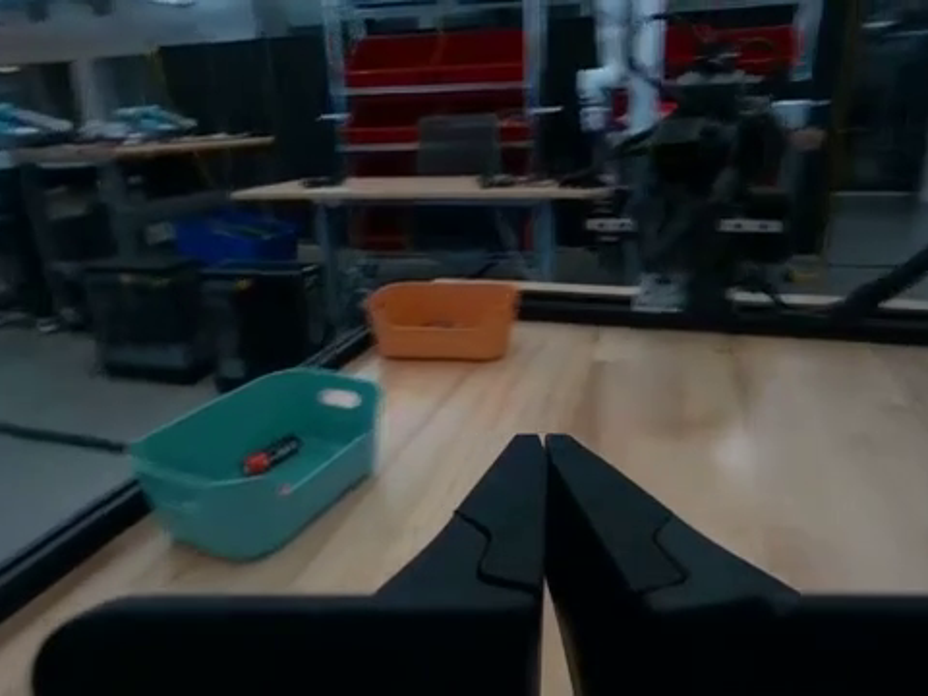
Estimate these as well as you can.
Prompt: Looking at the orange bin at pixel 422,329, how wide is it in centimetres?
Response: I'd say 14.6 cm.

Prompt: Find the depth of the orange bin at pixel 422,329. Report lengths in centimetres.
Response: I'd estimate 64.3 cm.

Prompt: Let's figure out how wide the teal plastic bin at pixel 232,513 is. Report lengths in centimetres.
Response: That'd be about 15.6 cm.

